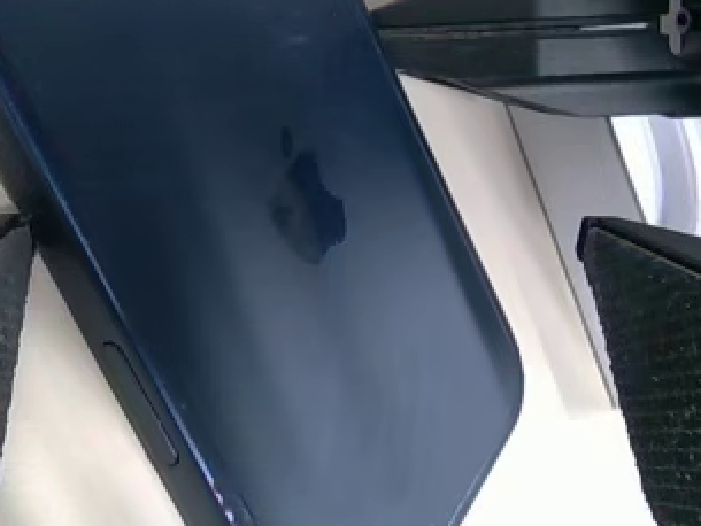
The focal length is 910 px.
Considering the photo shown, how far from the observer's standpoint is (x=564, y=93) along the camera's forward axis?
0.509ft

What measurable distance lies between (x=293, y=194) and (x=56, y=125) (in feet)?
0.128

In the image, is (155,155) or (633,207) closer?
(155,155)

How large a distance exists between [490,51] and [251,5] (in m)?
0.045

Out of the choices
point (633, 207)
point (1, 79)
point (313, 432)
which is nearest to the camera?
point (1, 79)

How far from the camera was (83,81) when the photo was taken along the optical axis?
0.096m

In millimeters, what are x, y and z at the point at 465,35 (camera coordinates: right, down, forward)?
(19, -37, 149)

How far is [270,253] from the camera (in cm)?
11.7

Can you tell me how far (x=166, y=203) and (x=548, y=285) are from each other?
13.5cm

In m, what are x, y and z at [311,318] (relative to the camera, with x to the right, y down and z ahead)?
(-0.005, 0.007, 0.122)

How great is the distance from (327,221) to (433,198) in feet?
0.105

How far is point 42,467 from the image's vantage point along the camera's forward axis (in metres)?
0.101

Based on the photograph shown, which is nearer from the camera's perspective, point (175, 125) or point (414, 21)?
point (175, 125)

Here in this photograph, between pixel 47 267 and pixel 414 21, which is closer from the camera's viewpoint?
pixel 47 267

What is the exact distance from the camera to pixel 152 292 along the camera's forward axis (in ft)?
0.329

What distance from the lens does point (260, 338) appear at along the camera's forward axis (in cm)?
11.3

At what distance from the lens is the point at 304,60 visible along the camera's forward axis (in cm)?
13.1

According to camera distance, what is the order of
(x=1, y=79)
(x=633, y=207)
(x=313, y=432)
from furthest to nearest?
(x=633, y=207) → (x=313, y=432) → (x=1, y=79)

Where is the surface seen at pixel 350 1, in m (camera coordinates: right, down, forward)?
(0.000, -0.042, 0.144)

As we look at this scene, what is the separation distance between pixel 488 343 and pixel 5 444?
89 millimetres

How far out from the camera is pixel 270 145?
0.121 meters

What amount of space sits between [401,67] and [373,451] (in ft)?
0.209

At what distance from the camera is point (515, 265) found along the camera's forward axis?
0.208 m
